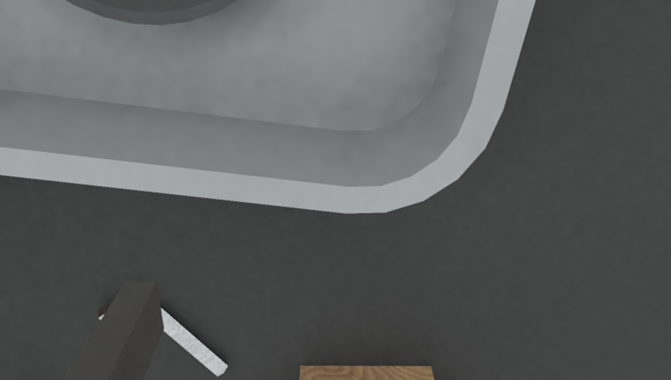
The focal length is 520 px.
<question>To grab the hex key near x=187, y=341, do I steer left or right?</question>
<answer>Left.</answer>
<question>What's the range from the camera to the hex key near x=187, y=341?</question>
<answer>20.2 cm.</answer>
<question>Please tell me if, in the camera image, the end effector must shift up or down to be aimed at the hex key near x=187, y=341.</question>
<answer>Down.</answer>
